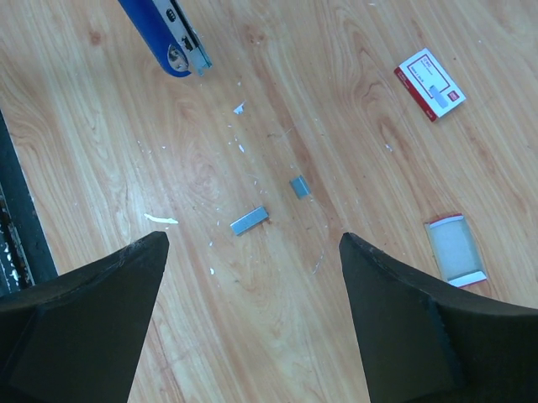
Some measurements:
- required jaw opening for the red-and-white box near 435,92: 4.2 cm
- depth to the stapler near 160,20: 24.3 cm
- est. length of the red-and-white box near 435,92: 6.8 cm
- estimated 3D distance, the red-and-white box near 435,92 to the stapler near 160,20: 27.3 cm
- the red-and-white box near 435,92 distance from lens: 33.6 cm
